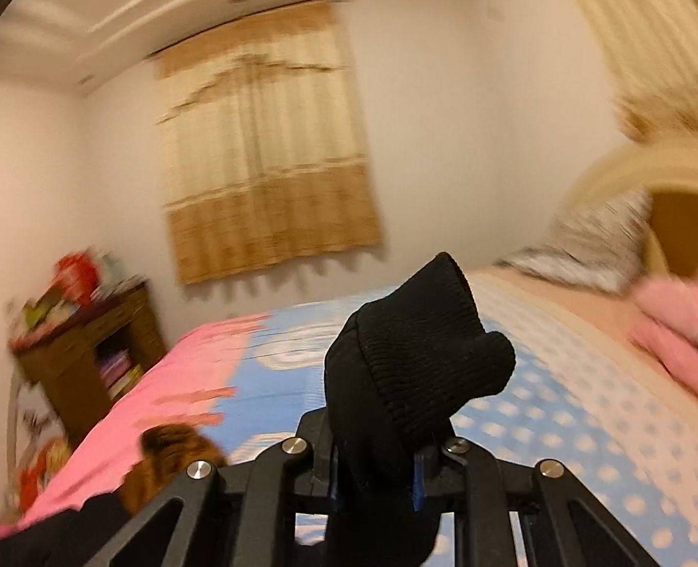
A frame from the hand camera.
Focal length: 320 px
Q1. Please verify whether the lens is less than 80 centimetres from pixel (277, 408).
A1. yes

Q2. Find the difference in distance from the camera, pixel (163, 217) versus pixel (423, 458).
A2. 182.9 centimetres

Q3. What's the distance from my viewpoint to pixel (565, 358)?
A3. 60.5 centimetres

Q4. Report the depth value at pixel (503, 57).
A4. 140.9 centimetres

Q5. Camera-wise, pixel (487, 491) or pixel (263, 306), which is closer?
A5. pixel (487, 491)

